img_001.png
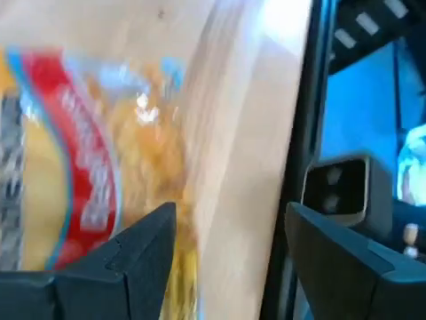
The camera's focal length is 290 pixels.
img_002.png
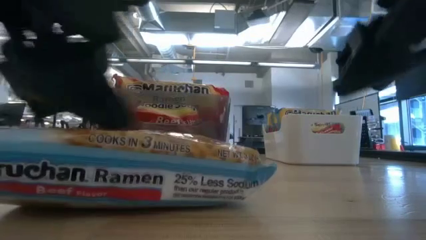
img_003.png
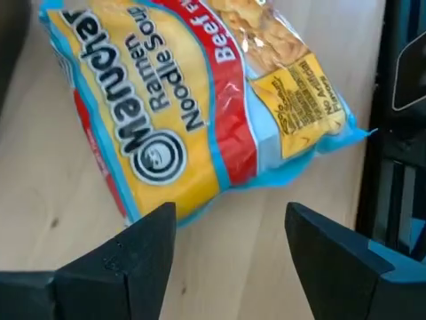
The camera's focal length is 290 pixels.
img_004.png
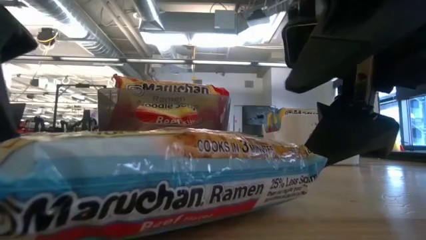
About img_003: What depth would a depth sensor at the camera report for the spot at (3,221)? about 13.4 centimetres
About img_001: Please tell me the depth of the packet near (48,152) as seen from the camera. about 11.0 centimetres
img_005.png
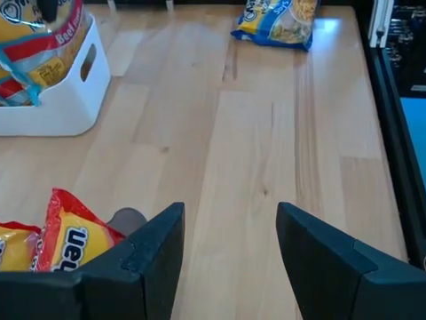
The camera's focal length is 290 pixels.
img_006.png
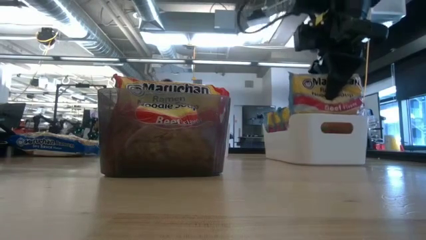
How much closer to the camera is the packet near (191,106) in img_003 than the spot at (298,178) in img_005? 17.7 centimetres
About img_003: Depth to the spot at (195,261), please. about 14.1 centimetres
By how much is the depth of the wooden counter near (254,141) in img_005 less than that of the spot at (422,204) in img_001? 154.8 centimetres
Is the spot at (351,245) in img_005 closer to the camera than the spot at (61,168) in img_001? yes
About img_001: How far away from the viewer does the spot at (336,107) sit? about 184.3 centimetres
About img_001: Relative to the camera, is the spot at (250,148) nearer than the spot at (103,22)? no
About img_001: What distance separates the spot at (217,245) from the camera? about 16.9 centimetres
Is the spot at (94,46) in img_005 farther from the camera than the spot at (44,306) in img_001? yes
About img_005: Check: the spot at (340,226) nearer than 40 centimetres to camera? yes
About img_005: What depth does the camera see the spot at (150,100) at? about 37.7 centimetres
